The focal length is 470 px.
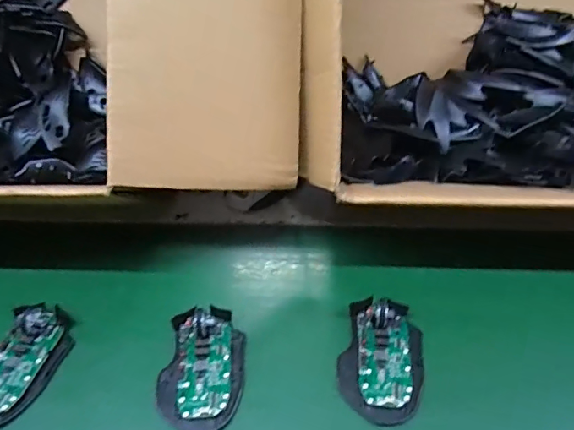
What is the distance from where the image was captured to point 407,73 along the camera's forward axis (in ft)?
1.895

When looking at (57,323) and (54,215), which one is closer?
(57,323)

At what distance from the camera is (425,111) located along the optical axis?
538 mm

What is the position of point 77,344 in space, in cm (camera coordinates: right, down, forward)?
(-19.7, 12.2, 44.7)

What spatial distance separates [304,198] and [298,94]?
0.163m

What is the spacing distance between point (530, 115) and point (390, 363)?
33.5 centimetres

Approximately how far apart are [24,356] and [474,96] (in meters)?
0.537

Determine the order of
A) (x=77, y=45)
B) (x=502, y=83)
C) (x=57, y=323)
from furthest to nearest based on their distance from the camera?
1. (x=77, y=45)
2. (x=502, y=83)
3. (x=57, y=323)

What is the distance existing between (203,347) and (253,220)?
177mm

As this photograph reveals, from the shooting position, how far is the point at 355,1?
21.79 inches

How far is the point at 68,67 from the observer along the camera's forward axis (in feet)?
1.932

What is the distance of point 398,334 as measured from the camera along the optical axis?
0.438 metres

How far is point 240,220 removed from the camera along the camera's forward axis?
56.1 cm

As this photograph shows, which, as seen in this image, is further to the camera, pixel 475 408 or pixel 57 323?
pixel 57 323

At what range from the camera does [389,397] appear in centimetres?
39.5

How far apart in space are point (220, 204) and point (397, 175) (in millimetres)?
214

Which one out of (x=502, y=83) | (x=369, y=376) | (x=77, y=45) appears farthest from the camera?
(x=77, y=45)

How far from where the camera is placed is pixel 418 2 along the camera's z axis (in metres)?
0.556

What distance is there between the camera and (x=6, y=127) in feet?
1.712

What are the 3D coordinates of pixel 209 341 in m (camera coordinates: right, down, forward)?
(-0.072, 0.118, 0.437)

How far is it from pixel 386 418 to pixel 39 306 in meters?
0.335

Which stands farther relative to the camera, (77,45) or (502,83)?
(77,45)

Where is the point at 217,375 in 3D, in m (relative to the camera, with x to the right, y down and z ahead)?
(-0.061, 0.141, 0.413)
